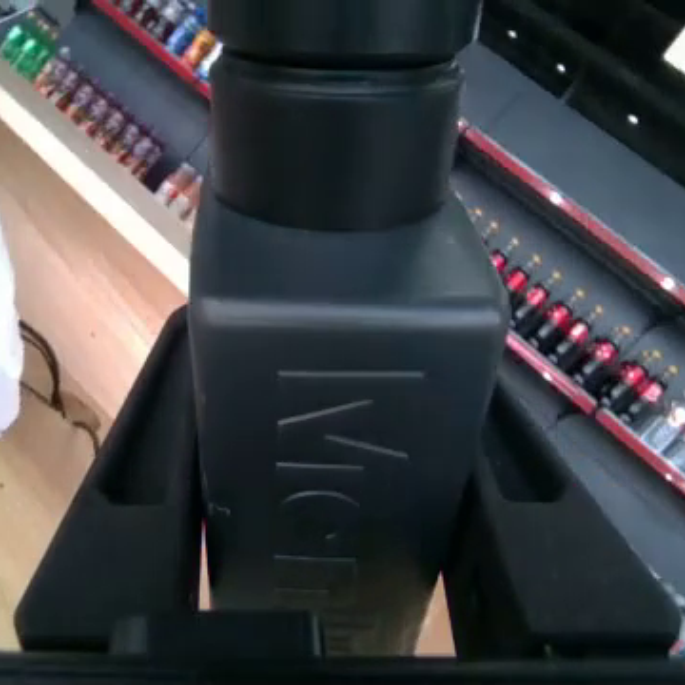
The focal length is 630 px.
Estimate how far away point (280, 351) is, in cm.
6.8
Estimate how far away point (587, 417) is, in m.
1.72
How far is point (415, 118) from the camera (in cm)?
6.8
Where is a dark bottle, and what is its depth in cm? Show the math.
Location: (528, 314)
Edge pixels: (515, 332), (557, 270)
Span in pixels = √((557 − 515)² + (332 − 270)²) = 75 px
Real span ≈ 21.4 cm
Distance = focal length × real span / span in pixels = 630 × 21.4 / 75 = 179.8 cm
